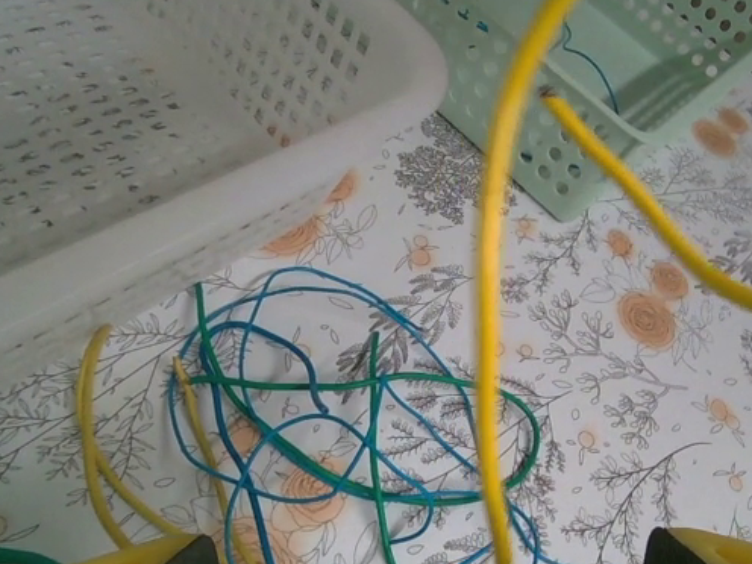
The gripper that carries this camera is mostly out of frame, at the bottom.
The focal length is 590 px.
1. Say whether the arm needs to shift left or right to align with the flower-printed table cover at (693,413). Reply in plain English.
Right!
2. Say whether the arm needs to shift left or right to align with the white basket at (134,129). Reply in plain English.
Left!
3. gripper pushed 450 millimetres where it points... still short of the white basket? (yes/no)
no
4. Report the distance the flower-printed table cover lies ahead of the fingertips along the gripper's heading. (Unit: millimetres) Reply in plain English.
Something like 209 millimetres.
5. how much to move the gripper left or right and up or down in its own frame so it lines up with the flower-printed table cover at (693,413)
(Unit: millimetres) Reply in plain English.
Move the gripper 149 millimetres right and 107 millimetres down.
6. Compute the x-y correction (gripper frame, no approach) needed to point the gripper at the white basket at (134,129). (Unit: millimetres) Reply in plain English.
To center the white basket at (134,129) on the tool axis, the gripper moves 150 millimetres left and 39 millimetres up.
